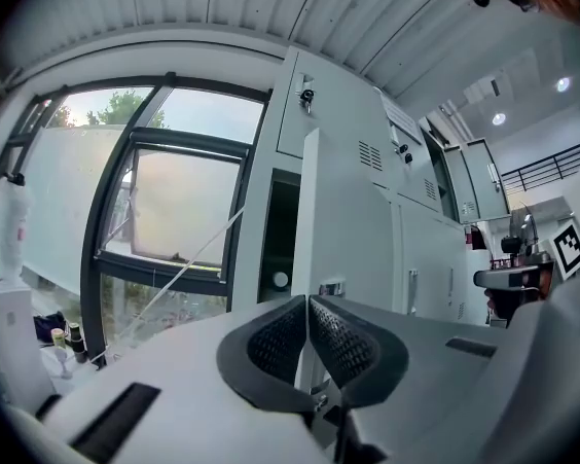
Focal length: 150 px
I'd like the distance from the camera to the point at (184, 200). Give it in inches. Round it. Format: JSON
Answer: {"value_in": 37}
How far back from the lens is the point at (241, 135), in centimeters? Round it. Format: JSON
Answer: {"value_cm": 103}
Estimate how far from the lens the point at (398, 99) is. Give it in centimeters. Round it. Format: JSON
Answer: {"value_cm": 107}
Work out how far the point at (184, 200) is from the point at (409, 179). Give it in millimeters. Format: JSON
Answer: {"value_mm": 1192}
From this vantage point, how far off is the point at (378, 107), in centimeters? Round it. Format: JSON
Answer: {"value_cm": 36}
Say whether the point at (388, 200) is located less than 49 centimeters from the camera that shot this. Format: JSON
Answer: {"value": true}
